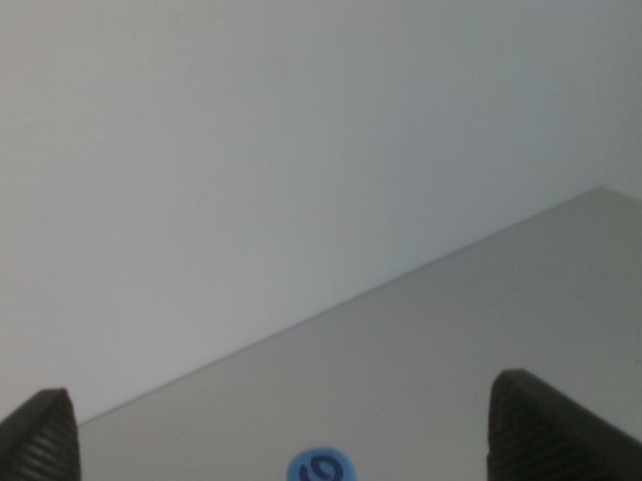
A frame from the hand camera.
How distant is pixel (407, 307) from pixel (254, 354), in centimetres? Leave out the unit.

15.9

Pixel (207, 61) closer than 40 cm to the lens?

nope

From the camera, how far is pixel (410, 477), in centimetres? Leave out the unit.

51.6

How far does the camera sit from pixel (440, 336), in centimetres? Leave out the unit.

64.9

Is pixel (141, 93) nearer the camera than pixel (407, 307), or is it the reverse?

pixel (141, 93)

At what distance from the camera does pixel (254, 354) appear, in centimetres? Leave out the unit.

65.3

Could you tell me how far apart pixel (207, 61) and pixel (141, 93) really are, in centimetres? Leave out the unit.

5.5

